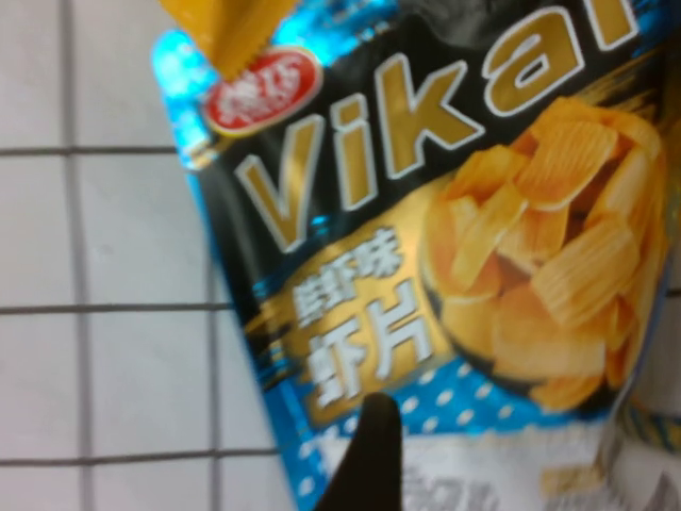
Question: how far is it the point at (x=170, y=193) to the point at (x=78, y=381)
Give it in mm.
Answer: 65 millimetres

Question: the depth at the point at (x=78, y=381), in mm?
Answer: 201 millimetres

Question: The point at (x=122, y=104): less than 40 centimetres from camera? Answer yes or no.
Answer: Yes

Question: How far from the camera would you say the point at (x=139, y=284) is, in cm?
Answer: 20 centimetres

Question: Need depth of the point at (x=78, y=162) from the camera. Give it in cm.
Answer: 19 centimetres

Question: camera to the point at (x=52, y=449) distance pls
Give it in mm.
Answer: 204 millimetres

